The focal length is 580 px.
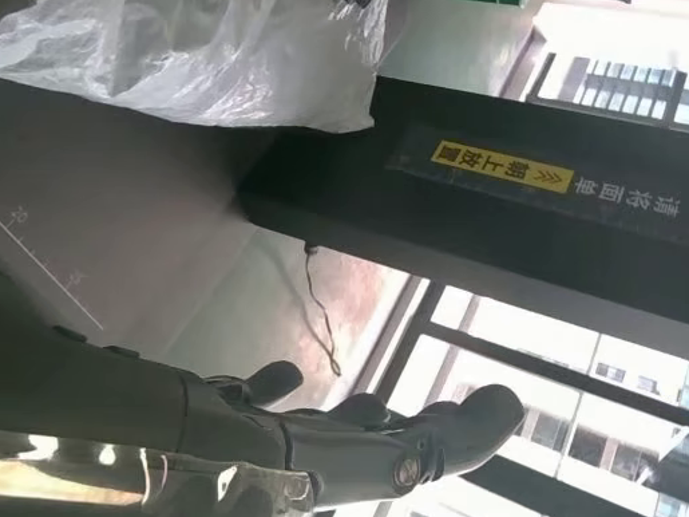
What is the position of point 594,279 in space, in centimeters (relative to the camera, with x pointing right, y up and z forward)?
(13.8, -1.1, 31.1)

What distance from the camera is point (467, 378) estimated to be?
2.630 metres

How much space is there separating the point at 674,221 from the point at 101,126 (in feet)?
1.024

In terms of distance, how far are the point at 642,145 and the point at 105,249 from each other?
32.6 centimetres

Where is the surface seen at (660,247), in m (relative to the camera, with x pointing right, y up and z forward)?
(0.175, 0.006, 0.311)

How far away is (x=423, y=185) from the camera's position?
14.34 inches

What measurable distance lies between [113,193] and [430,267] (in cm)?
18.3

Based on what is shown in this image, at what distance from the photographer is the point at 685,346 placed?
0.296 meters

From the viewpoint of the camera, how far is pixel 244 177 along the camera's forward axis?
1.311 ft

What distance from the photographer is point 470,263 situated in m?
0.331

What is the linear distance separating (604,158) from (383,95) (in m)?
0.160

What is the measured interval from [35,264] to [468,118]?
27.6cm

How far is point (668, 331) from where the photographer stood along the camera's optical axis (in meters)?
0.296

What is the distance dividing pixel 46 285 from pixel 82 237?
1.17 inches

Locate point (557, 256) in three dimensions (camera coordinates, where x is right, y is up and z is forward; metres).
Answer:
(0.121, 0.001, 0.322)

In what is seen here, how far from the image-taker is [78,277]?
30.6 cm

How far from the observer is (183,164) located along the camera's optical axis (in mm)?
348

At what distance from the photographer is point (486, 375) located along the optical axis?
262.0 cm
